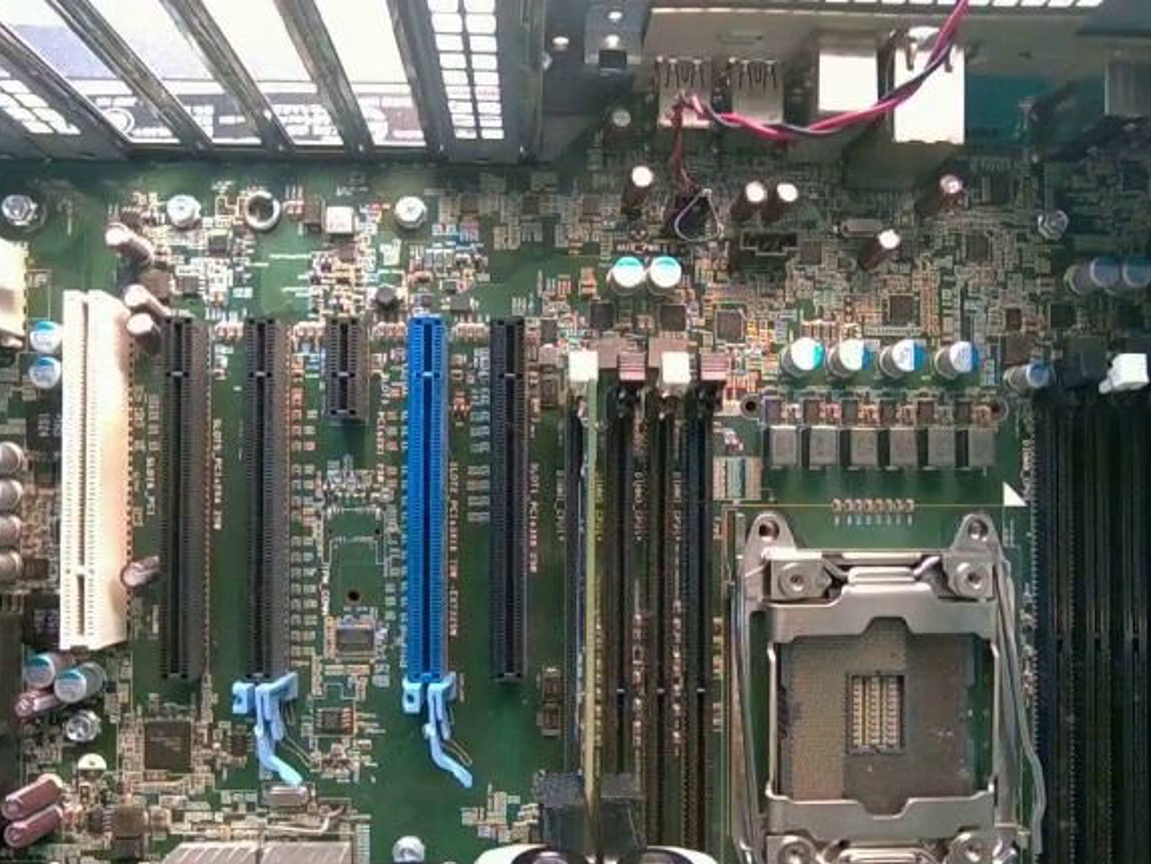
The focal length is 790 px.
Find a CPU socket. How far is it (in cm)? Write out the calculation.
Location: (870, 708)
Edges: (730, 709), (1017, 709)
Size in pixels = 1017 - 730 = 287 px
Actual size ≈ 7.6 cm
Distance from the camera = focal length · actual size / size in pixels = 790 · 7.6 / 287 = 20.9 cm
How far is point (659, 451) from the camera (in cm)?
20.4
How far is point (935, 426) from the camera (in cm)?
20.2
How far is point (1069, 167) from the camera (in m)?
0.212
